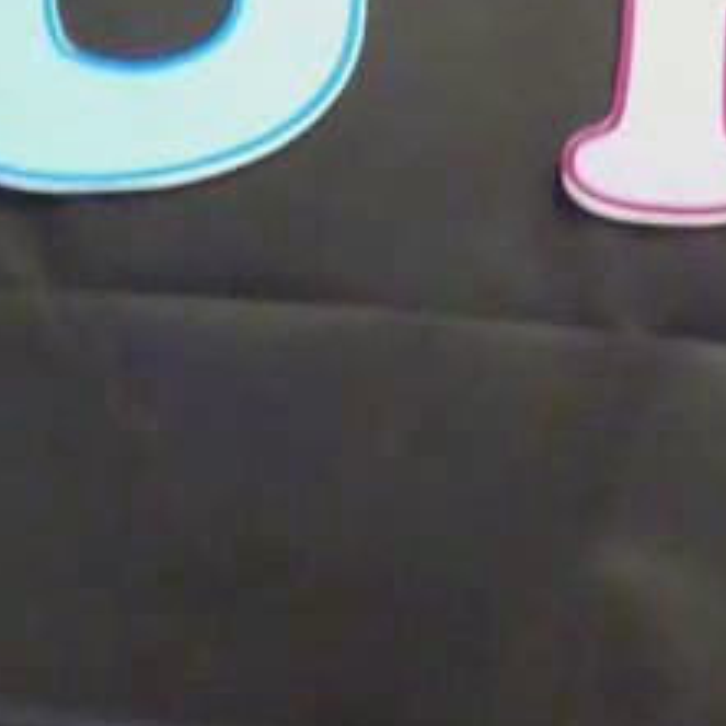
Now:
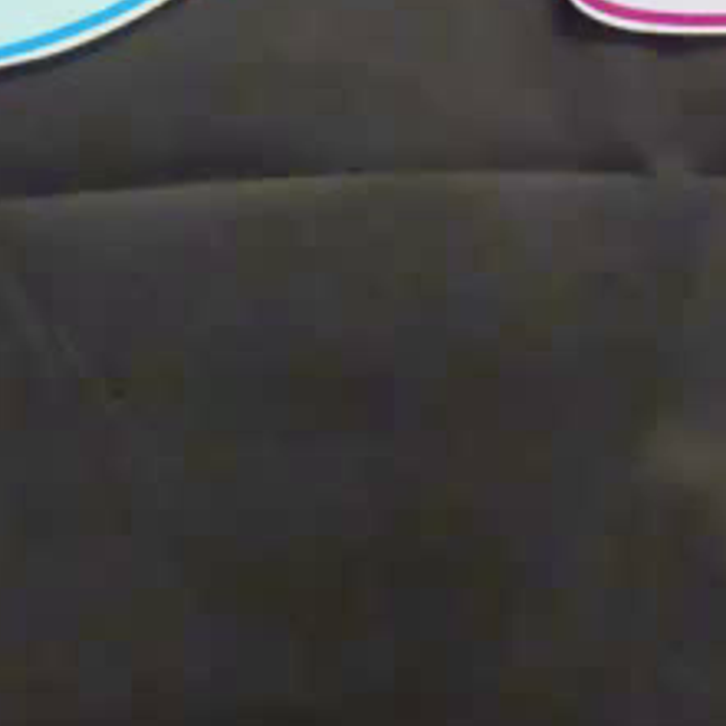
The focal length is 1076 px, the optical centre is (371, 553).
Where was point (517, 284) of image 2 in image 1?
[501, 407]
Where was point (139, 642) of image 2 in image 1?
[160, 666]
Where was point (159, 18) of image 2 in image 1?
[255, 167]
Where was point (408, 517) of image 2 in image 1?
[393, 584]
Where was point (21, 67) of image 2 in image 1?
[144, 191]
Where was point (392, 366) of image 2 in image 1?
[397, 462]
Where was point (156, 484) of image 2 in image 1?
[197, 536]
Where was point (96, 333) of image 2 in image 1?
[171, 410]
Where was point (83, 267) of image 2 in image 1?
[170, 358]
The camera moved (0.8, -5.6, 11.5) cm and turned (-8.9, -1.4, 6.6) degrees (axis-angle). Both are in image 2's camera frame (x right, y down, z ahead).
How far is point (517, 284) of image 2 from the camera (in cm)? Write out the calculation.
Same point in image 1: (501, 407)
Lens distortion: too large to triangulate
Depth ~ 42.4 cm
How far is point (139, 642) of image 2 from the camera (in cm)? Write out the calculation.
Same point in image 1: (160, 666)
Lens distortion: too large to triangulate
Depth ~ 49.9 cm
